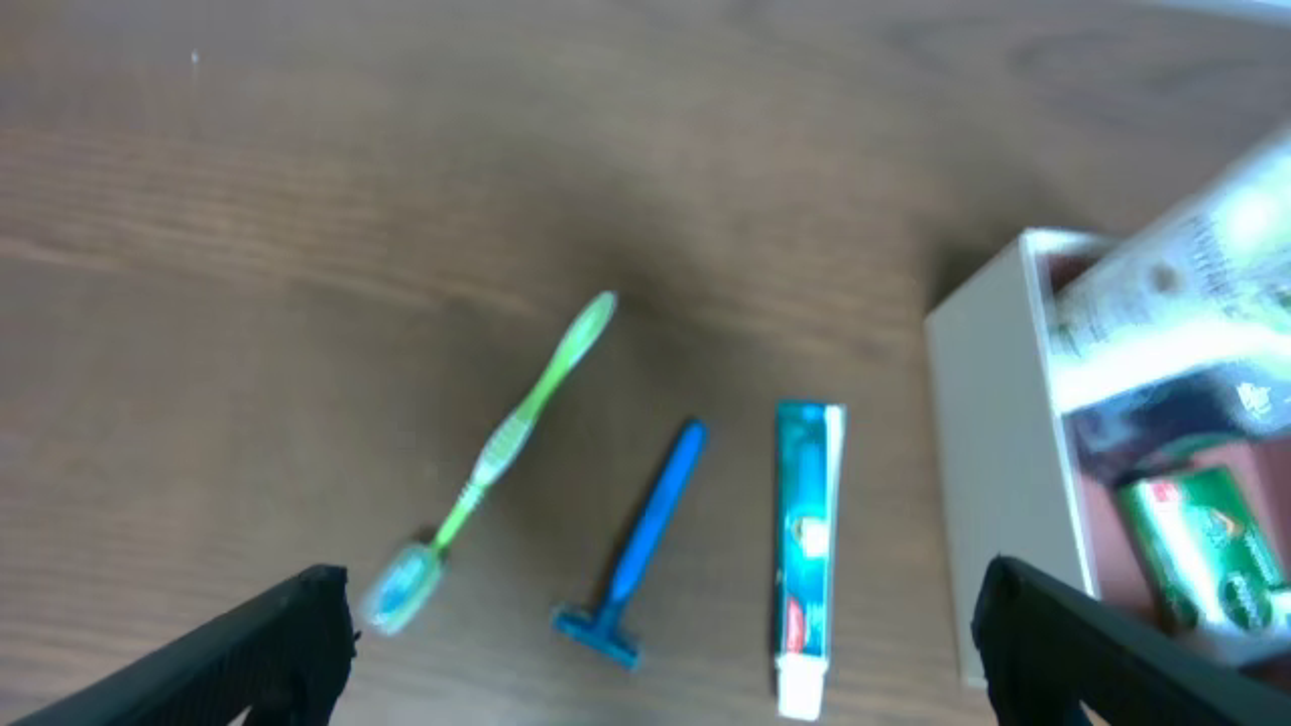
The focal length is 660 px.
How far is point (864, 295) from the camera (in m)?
0.372
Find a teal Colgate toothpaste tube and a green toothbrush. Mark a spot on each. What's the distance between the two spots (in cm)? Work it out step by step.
Teal Colgate toothpaste tube: at (809, 422), depth ~ 33.3 cm
Green toothbrush: at (400, 591), depth ~ 27.5 cm
Gap across the image ~ 19.8 cm
Depth gap = 33.3 - 27.5 = 5.8 cm
Total distance = sqrt(gap across the image**2 + depth gap**2) = sqrt(19.8**2 + 5.8**2) = 20.6 cm
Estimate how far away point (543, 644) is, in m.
0.288
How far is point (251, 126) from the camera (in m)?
0.362
